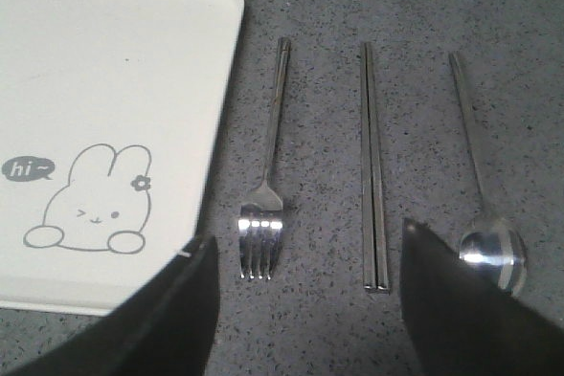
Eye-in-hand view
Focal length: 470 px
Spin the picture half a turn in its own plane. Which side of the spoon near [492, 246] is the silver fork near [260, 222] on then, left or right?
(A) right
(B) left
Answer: (A) right
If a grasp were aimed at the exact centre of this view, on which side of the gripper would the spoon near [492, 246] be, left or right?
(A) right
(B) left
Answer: (A) right
